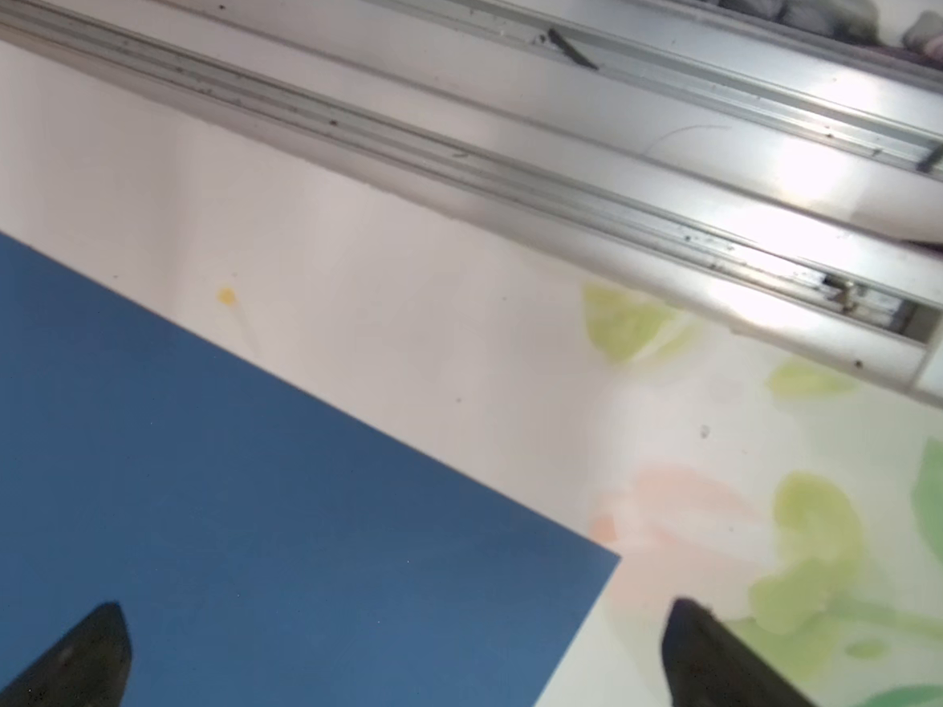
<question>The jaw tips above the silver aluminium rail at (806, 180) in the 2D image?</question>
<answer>No</answer>
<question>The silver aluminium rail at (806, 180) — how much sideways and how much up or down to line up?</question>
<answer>Right by 10.9 cm, up by 5.4 cm</answer>
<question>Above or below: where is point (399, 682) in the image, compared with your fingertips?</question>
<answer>Below</answer>
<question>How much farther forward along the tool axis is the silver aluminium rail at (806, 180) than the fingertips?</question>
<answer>8.2 cm</answer>
